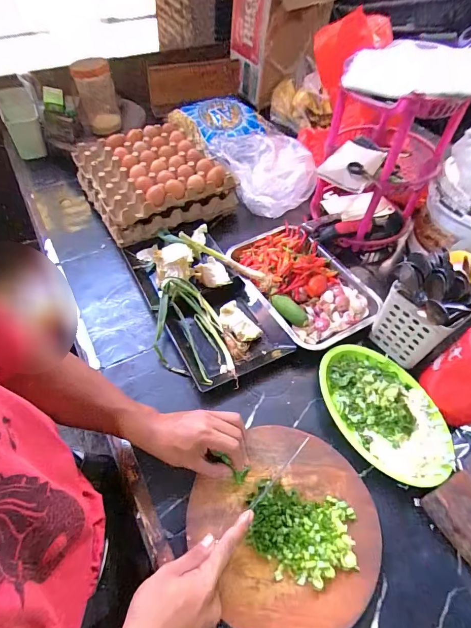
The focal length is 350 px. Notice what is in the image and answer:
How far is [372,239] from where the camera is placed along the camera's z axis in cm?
80.3

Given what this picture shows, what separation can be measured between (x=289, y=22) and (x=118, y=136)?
63.1 centimetres

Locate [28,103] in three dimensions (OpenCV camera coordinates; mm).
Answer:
(-582, -588, 994)

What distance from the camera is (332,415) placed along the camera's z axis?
22.62 inches

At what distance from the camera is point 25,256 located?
1082 mm

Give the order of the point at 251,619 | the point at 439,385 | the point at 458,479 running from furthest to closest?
the point at 439,385
the point at 458,479
the point at 251,619

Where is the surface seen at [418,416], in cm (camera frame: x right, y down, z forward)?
(28.1, 16.0, 54.8)

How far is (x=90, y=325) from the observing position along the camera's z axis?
660mm

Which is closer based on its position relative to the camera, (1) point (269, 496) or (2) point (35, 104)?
(1) point (269, 496)

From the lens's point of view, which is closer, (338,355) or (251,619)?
(251,619)

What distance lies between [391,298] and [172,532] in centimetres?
48.5

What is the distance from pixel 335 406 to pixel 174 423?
0.888 ft

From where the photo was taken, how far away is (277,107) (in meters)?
1.134

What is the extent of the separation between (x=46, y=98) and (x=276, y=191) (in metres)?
0.710

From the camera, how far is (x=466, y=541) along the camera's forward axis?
1.518 ft

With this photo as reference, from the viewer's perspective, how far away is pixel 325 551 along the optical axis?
437 mm

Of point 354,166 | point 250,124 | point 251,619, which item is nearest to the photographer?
point 251,619

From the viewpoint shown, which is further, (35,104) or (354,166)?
(35,104)

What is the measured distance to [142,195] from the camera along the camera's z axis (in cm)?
76.9

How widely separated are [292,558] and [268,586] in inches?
1.73

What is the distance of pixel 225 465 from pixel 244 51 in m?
1.209

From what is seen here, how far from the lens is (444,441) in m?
0.539

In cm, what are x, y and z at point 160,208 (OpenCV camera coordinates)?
(-16.5, -22.5, 76.5)
